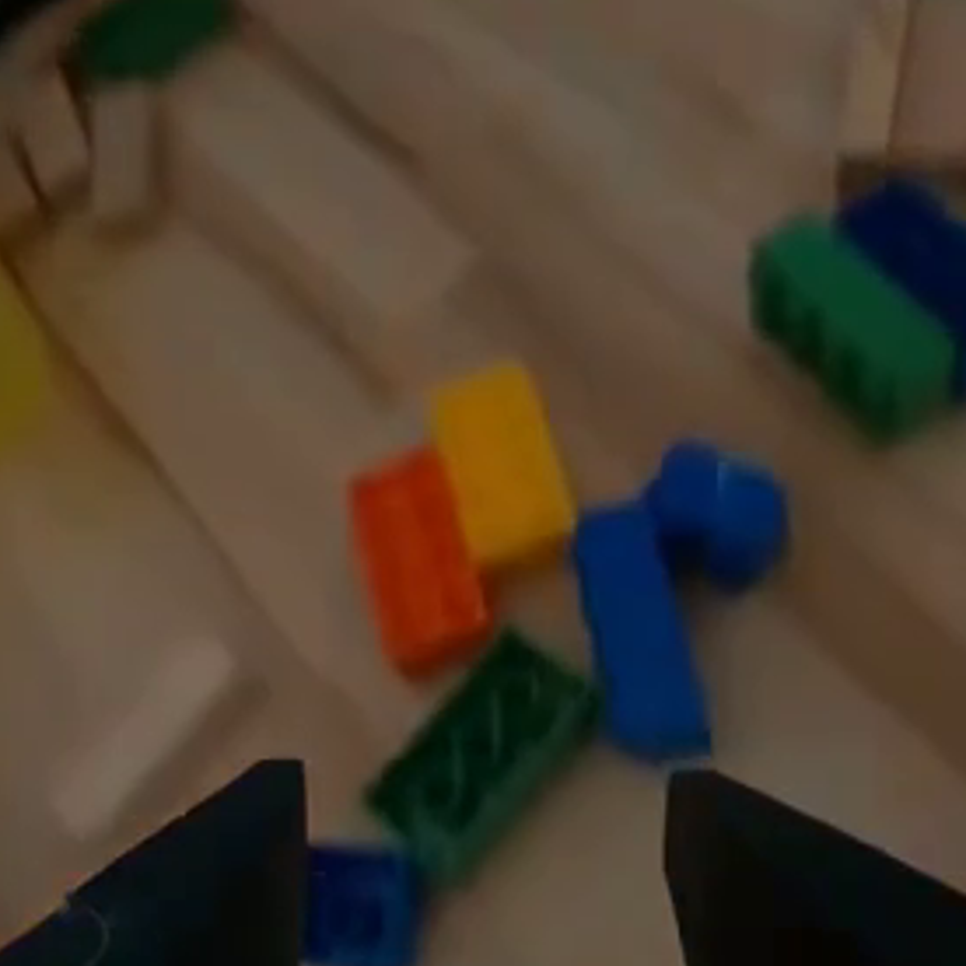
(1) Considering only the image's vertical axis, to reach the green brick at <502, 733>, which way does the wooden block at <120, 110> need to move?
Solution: Down
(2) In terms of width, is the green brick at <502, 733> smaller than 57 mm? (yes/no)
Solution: Yes
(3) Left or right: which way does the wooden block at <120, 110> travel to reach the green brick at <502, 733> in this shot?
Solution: Right
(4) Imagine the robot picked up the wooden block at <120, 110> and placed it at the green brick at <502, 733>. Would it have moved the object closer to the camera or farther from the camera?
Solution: Closer
